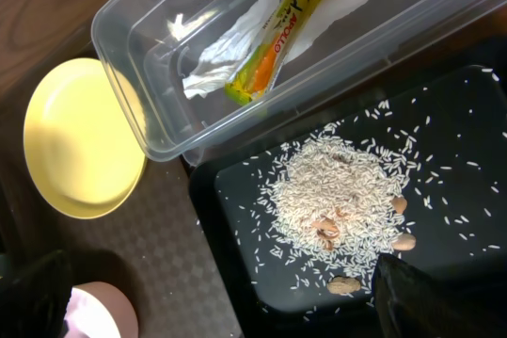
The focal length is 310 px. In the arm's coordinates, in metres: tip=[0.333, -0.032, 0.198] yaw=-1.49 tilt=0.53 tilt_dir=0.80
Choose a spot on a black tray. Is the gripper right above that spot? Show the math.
Black tray: pixel (475, 273)
Spot straight below the gripper: (297, 197)
Offset right in the picture ≈ 0.138 m
Offset up in the picture ≈ -0.053 m
Picture right, in the arm's axes = (cos(yaw), sin(yaw)) = (cos(-1.49), sin(-1.49)) = (0.081, -0.997)
Picture up, in the arm's axes = (-sin(yaw), cos(yaw)) = (0.997, 0.081)
Move = offset right · picture right + offset up · picture up = 0.138 · (0.081, -0.997) + (-0.053) · (0.997, 0.081) = (-0.042, -0.142) m
Target = tip + move = (0.333, -0.032) + (-0.042, -0.142) = (0.291, -0.174) m
Length of the move = √((-0.042)² + (-0.142)²) = 0.148 m
Lined up (within 0.02 m)? 0.148 ≥ 0.02, so no
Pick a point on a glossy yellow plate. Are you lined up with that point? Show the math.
Glossy yellow plate: pixel (84, 154)
Spot straight below the gripper: (297, 197)
Offset right in the picture ≈ -0.255 m
Offset up in the picture ≈ 0.038 m
Picture right, in the arm's axes = (cos(yaw), sin(yaw)) = (cos(-1.49), sin(-1.49)) = (0.081, -0.997)
Picture up, in the arm's axes = (-sin(yaw), cos(yaw)) = (0.997, 0.081)
Move = offset right · picture right + offset up · picture up = -0.255 · (0.081, -0.997) + 0.038 · (0.997, 0.081) = (0.017, 0.257) m
Target = tip + move = (0.333, -0.032) + (0.017, 0.257) = (0.350, 0.225) m
Length of the move = √(0.017² + 0.257²) = 0.258 m
Lined up (within 0.02 m)? 0.258 ≥ 0.02, so no
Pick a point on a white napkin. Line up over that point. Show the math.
White napkin: pixel (224, 55)
Spot straight below the gripper: (297, 197)
Offset right in the picture ≈ -0.067 m
Offset up in the picture ≈ 0.132 m
Picture right, in the arm's axes = (cos(yaw), sin(yaw)) = (cos(-1.49), sin(-1.49)) = (0.081, -0.997)
Picture up, in the arm's axes = (-sin(yaw), cos(yaw)) = (0.997, 0.081)
Move = offset right · picture right + offset up · picture up = -0.067 · (0.081, -0.997) + 0.132 · (0.997, 0.081) = (0.126, 0.077) m
Target = tip + move = (0.333, -0.032) + (0.126, 0.077) = (0.459, 0.045) m
Length of the move = √(0.126² + 0.077²) = 0.148 m
Lined up before the move (within 0.02 m)? 0.148 ≥ 0.02, so no
